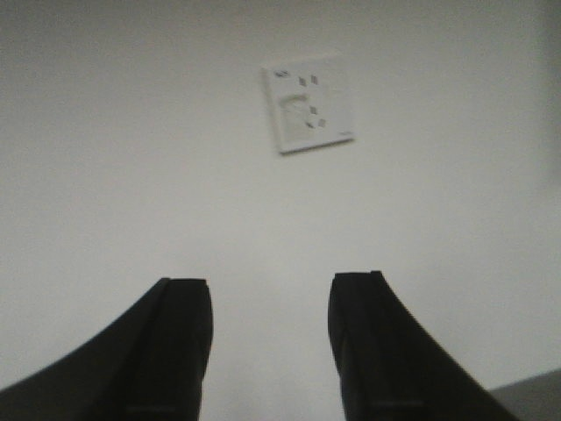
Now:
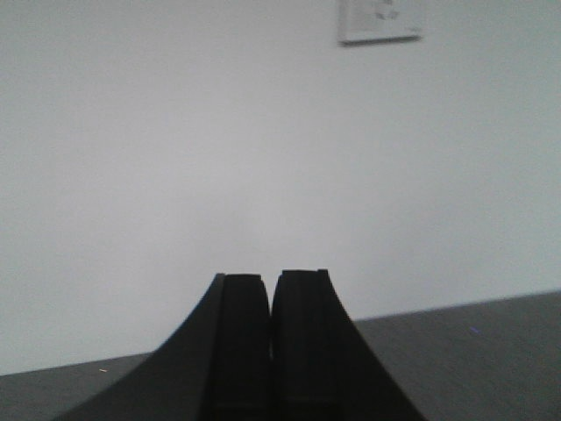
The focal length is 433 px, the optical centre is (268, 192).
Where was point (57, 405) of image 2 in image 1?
out of view
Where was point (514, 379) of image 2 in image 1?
out of view
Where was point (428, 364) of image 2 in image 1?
out of view
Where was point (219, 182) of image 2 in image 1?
hidden
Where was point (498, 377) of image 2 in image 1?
out of view
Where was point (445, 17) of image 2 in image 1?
[373, 118]
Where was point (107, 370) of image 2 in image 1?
out of view
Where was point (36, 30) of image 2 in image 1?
out of view
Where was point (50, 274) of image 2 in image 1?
out of view
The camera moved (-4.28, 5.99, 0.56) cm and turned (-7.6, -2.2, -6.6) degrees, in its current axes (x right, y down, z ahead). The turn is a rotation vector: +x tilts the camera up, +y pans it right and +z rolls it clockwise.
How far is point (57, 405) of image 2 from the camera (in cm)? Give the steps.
In image 1: out of view, so can't triangulate
Depth by eye ≈ 50.0 cm
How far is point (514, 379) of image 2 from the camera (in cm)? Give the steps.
In image 1: out of view, so can't triangulate
Depth by eye ≈ 50.8 cm
